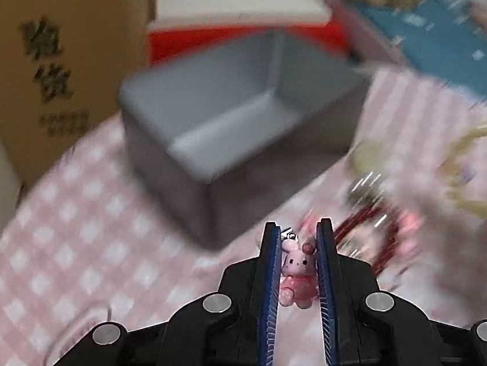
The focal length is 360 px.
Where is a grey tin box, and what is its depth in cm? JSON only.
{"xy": [232, 126], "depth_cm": 27.6}
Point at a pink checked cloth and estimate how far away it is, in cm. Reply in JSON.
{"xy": [88, 251], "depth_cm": 17.8}
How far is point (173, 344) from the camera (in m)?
0.065
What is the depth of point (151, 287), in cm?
17.2
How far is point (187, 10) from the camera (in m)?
1.157
